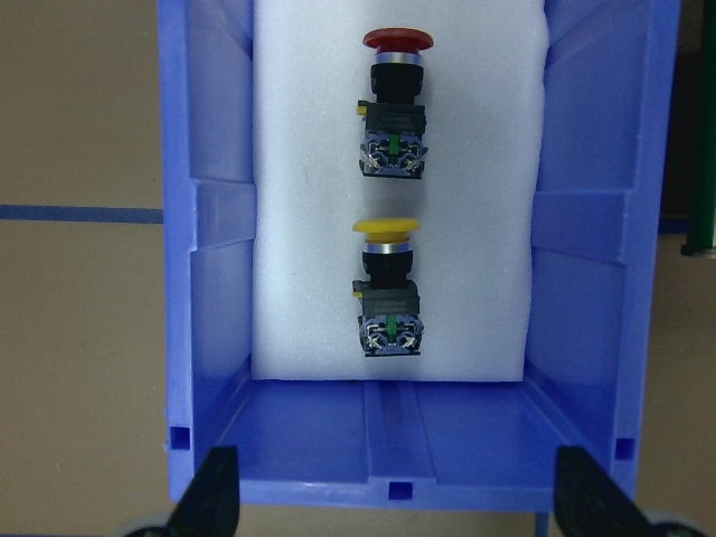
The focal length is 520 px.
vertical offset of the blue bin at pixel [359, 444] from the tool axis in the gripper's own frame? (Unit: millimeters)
It's 40 mm down.
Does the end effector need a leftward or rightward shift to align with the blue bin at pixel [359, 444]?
The answer is left.
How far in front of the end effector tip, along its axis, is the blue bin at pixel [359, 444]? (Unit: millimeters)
95 mm ahead.
